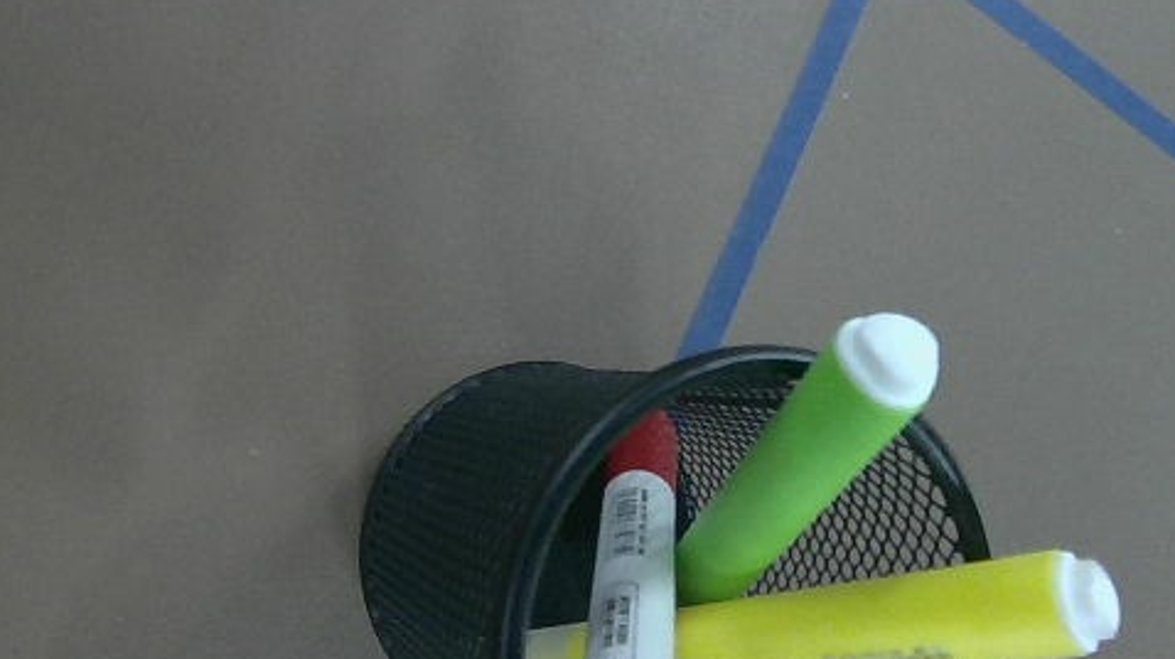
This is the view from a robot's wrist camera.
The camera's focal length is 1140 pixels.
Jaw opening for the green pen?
1.4 cm

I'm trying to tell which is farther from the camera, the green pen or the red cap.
the red cap

